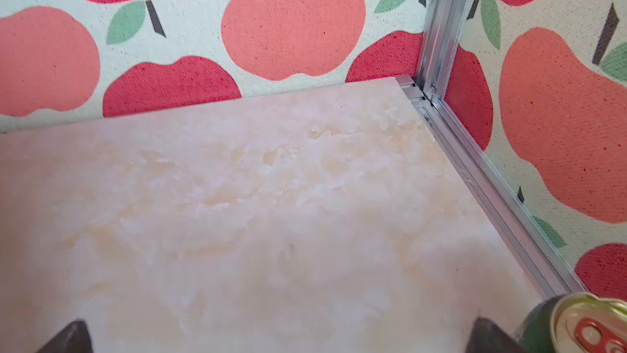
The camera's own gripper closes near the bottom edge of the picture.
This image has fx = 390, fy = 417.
Operator: sideways move needed to align with the green can? (Unit: millimeters)
Robot: 150 mm to the right
Operator: What vertical correction in the tool frame aligns the tool tip with the green can? (Unit: millimeters)
Robot: 75 mm down
Operator: Along the approach axis, how far is the green can ahead of the jaws? (Unit: millimeters)
Robot: 52 mm
